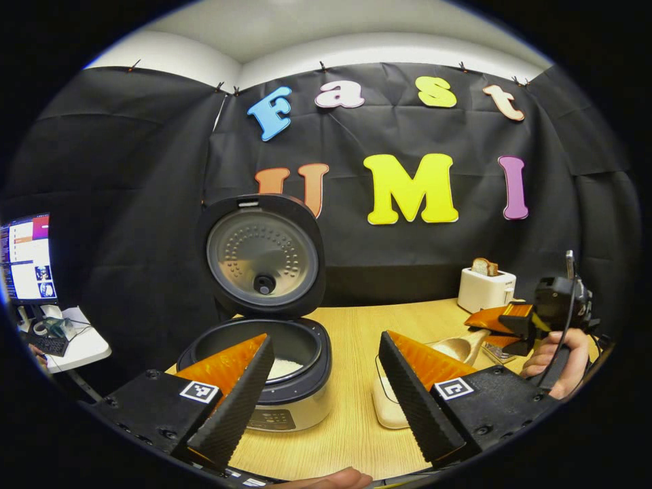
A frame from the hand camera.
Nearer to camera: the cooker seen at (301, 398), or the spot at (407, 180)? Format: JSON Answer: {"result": "cooker seen at (301, 398)"}
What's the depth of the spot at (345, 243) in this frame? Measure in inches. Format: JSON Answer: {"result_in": 31.0}
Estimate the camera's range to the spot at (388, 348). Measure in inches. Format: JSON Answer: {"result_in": 4.7}
